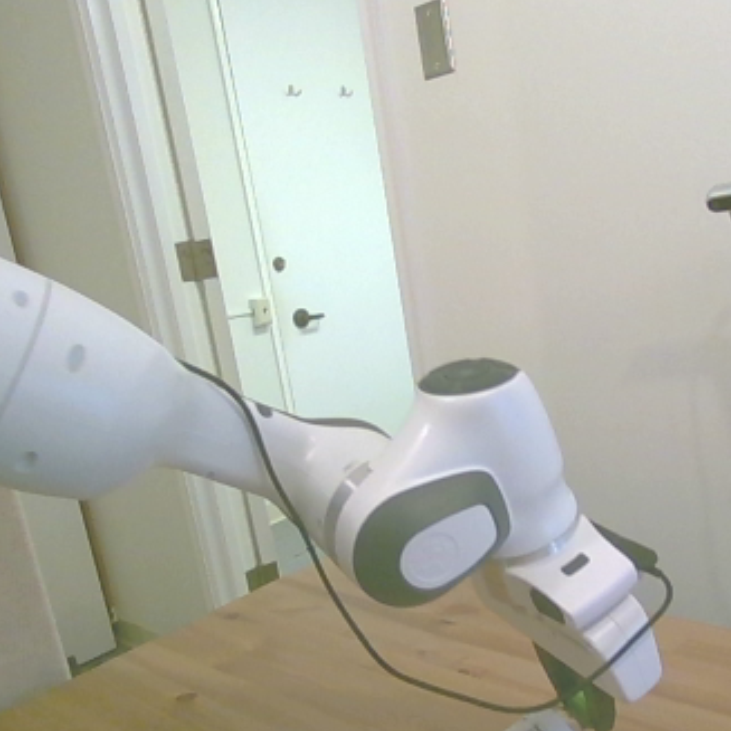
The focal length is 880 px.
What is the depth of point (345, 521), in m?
0.560
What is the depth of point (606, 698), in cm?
71.9
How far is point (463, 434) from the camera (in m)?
0.566
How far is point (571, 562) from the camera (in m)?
0.619
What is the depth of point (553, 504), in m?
0.614
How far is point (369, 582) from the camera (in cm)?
55.6
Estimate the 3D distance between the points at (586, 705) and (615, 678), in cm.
11.9
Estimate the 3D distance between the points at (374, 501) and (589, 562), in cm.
16.4
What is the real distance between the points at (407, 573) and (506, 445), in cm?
10.4
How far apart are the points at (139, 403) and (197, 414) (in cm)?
11.8
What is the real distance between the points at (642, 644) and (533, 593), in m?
0.084
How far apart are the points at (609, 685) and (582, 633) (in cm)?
5.7
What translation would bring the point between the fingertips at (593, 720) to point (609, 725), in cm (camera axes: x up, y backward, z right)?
0.2, 1.8, 1.1
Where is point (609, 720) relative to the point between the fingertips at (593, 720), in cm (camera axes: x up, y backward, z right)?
0.6, 2.1, 1.0
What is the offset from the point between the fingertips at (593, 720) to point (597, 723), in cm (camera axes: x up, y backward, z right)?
0.8, 3.1, 0.0
